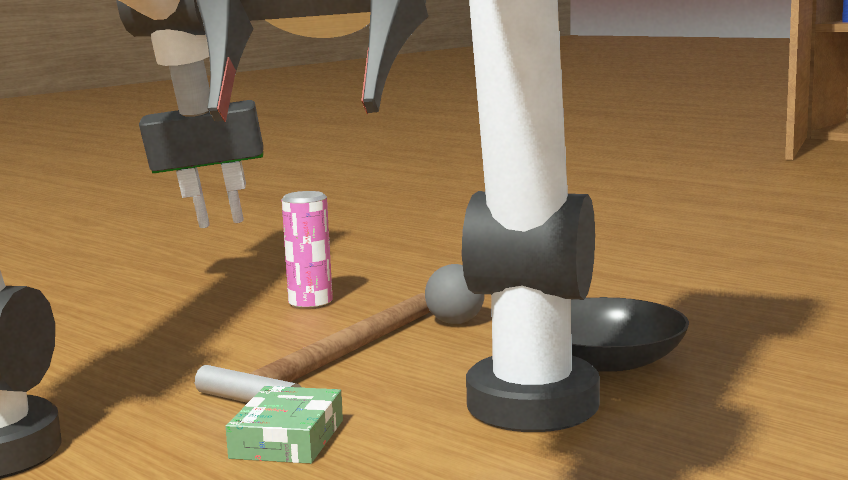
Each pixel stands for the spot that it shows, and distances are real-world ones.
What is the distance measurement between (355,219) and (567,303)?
0.88m

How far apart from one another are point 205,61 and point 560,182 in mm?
3844

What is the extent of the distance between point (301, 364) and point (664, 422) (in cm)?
35.1

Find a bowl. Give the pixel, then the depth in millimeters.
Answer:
(623,330), 1180 millimeters

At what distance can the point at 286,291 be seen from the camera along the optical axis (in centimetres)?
141.9

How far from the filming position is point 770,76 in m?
3.76

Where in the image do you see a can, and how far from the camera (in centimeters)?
(307, 249), 131.9 centimeters

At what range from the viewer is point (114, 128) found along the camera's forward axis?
3.06 meters

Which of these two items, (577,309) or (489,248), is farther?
(577,309)

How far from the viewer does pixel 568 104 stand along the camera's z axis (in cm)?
320.9

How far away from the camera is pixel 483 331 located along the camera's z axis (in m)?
1.23

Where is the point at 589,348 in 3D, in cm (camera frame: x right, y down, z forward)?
(15.4, 10.1, 105.0)

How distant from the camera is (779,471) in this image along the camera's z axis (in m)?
0.87

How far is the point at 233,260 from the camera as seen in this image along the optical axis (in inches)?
62.37

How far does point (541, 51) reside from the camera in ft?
2.88

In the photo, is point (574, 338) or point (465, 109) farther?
point (465, 109)

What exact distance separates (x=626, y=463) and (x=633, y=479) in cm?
2.9

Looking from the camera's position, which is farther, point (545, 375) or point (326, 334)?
point (326, 334)

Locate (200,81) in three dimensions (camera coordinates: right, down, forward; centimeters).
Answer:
(-26.1, -18.5, 131.9)
